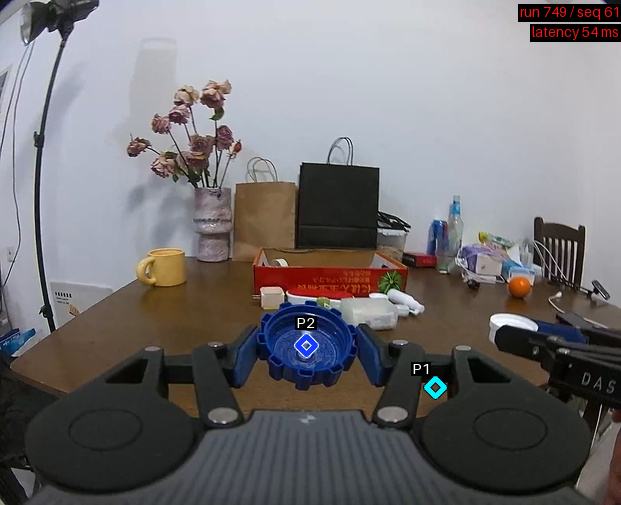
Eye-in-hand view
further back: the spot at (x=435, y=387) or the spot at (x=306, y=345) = spot at (x=435, y=387)
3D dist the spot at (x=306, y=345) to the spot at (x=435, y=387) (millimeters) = 243
